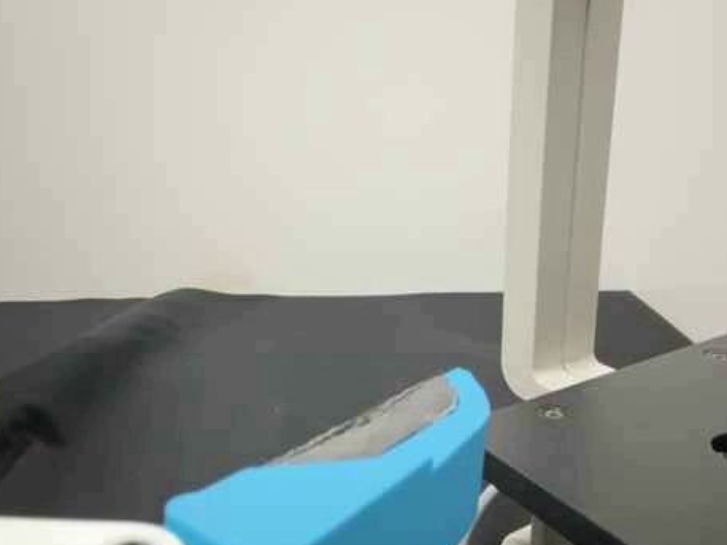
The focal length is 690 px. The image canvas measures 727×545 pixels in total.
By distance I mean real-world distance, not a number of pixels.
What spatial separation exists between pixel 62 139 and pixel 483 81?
63.0cm

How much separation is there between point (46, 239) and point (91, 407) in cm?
50.2

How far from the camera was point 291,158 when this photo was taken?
103.8cm

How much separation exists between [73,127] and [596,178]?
94.2 centimetres

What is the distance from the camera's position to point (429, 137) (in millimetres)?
1010

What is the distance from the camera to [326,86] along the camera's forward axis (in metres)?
1.008

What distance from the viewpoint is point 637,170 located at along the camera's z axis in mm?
965

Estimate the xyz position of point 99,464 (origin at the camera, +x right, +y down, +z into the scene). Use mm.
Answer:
(-231, 169, 610)

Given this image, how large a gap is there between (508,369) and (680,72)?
2.474 feet

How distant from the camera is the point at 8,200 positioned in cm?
110.3

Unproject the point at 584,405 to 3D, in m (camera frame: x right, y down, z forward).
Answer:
(0.088, 0.053, 0.270)

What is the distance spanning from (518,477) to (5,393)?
0.594 metres

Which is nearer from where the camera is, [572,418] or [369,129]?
[572,418]

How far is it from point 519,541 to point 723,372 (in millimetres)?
113

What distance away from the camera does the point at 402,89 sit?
99.7 cm

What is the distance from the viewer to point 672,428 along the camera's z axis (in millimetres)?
250

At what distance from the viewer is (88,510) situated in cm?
54.5

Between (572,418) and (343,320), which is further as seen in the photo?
(343,320)

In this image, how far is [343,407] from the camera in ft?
2.320

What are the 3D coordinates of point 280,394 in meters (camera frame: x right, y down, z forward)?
(-0.090, 0.132, 0.743)
